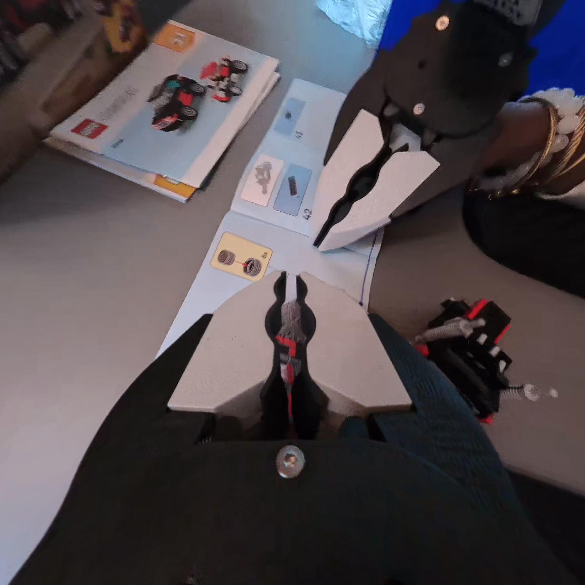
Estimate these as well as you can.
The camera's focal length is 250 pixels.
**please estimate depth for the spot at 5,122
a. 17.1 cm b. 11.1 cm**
a

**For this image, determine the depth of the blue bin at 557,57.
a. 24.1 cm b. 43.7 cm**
a

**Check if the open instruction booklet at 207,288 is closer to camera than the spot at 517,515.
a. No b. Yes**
a

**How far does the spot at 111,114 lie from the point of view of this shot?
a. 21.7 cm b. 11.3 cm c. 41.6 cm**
a

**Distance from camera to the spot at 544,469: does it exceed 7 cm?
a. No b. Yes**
b

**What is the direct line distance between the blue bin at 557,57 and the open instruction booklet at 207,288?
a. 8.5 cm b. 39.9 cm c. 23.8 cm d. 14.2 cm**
b

